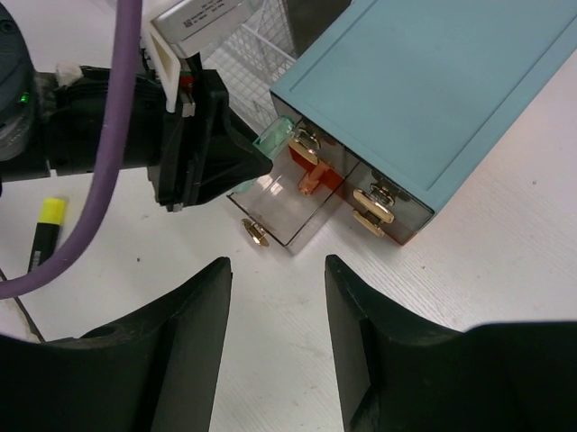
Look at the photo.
Q: Can you tell me which is farther away, the surface at (410, 124) or the surface at (95, 75)?
A: the surface at (410, 124)
Q: How far away from the viewer does the surface at (505, 58) sit?
A: about 26.9 cm
Q: Which one is closer to the lens, the surface at (147, 106) or the surface at (241, 293), in this image?
A: the surface at (147, 106)
Q: The surface at (136, 273) or the surface at (343, 181), farther from camera?
A: the surface at (136, 273)
